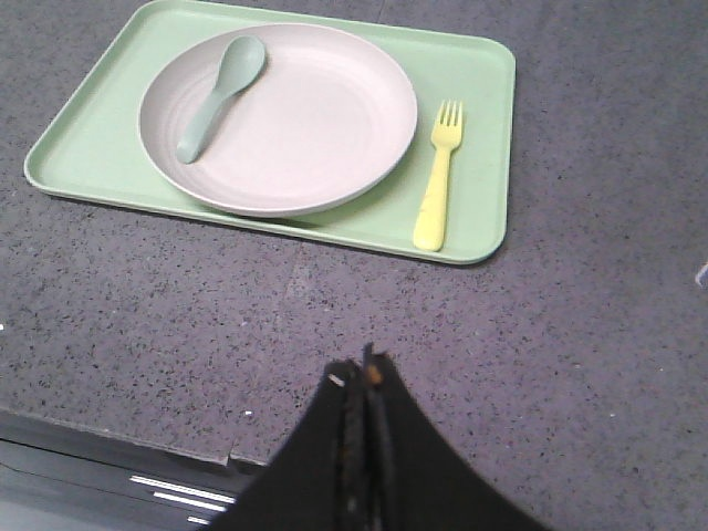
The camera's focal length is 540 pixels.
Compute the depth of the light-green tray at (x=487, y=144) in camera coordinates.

45.7 centimetres.

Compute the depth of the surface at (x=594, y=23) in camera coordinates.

55.8 centimetres.

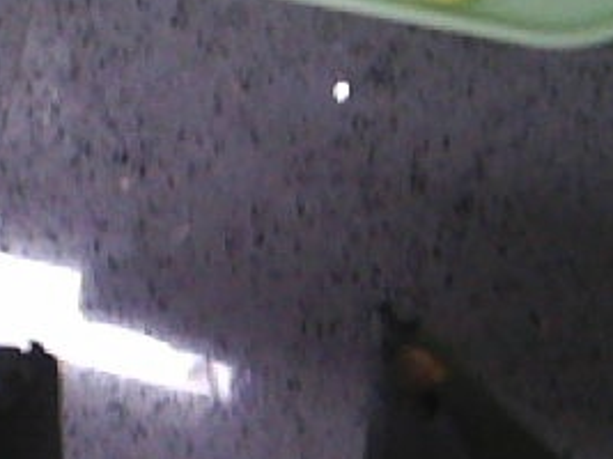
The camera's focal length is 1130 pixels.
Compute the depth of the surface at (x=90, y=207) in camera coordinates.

26.0 centimetres.

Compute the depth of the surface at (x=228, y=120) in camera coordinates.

25.9 centimetres.

